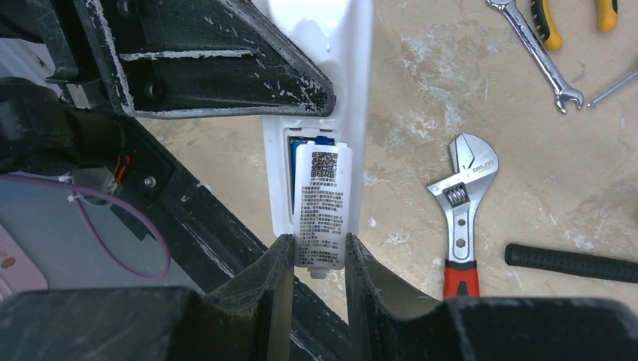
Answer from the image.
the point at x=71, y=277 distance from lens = 48 cm
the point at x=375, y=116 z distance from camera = 34 cm
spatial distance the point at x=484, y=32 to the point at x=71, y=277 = 62 cm
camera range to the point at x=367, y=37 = 13 cm
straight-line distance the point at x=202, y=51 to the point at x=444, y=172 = 26 cm
